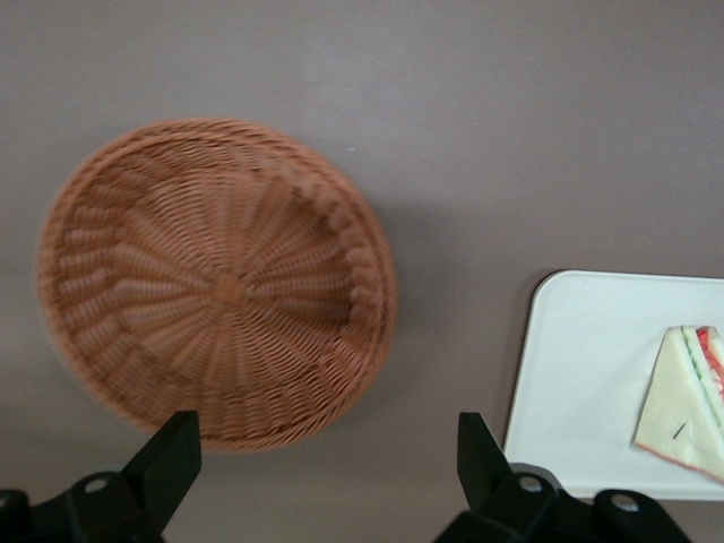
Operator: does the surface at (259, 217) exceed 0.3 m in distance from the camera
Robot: Yes.
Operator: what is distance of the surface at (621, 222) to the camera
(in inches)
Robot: It's about 16.3 in away.
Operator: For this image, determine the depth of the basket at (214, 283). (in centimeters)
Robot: Somewhere near 40.3 cm.
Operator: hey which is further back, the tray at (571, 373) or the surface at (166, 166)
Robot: That's the tray at (571, 373).
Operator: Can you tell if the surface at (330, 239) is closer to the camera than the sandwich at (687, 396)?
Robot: Yes.
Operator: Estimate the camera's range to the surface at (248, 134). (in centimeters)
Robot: About 32.3 cm from the camera.
